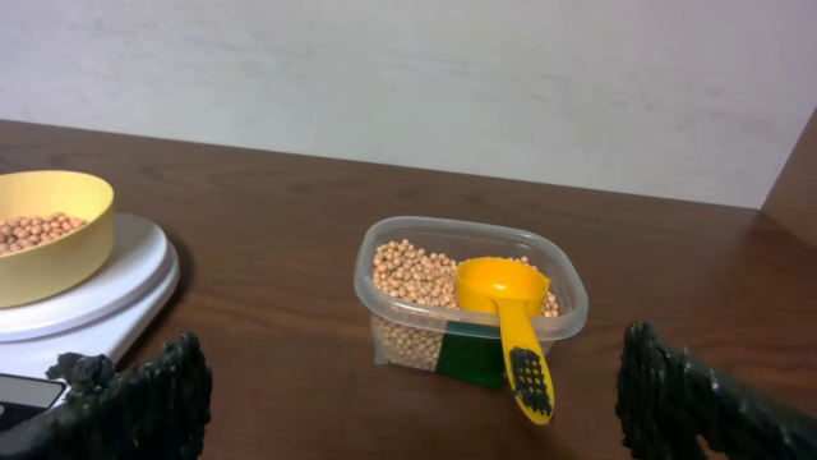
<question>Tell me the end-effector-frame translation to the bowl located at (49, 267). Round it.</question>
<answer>The hand-frame displacement from the fingertips to the bowl located at (49, 267) is 22 cm to the left, 5 cm down and 14 cm forward.</answer>
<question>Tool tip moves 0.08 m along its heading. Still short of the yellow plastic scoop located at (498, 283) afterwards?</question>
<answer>yes</answer>
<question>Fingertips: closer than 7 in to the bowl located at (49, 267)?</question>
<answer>no</answer>
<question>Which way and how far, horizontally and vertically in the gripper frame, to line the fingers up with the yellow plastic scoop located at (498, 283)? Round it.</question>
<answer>To center the yellow plastic scoop located at (498, 283) on the tool axis, the gripper moves 7 cm to the right and 9 cm down.</answer>
